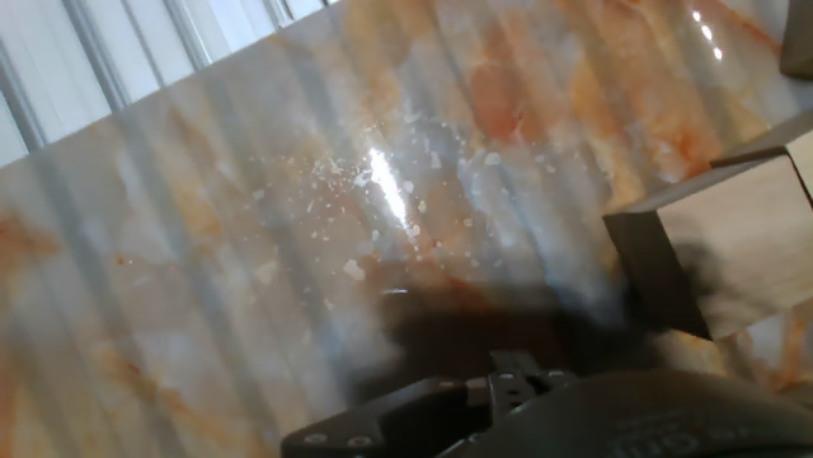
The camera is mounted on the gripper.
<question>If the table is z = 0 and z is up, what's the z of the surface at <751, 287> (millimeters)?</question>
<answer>58 mm.</answer>
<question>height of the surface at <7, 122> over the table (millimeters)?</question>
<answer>0 mm.</answer>
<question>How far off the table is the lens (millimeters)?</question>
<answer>287 mm.</answer>
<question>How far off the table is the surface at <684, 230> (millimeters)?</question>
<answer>58 mm.</answer>
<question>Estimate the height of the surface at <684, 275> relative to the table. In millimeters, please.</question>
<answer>58 mm.</answer>
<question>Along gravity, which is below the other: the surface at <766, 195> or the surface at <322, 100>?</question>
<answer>The surface at <322, 100>.</answer>
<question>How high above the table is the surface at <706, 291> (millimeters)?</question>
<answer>58 mm.</answer>
